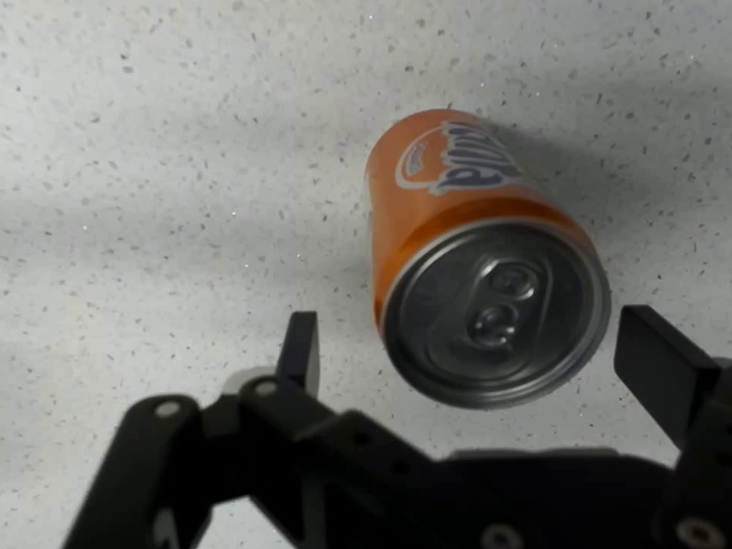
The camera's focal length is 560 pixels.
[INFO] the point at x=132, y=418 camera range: 104 mm
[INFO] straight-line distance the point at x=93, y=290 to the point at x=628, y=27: 236 mm
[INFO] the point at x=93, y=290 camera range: 242 mm
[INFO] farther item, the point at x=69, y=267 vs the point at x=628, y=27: the point at x=69, y=267
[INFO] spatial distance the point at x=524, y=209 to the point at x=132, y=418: 91 mm
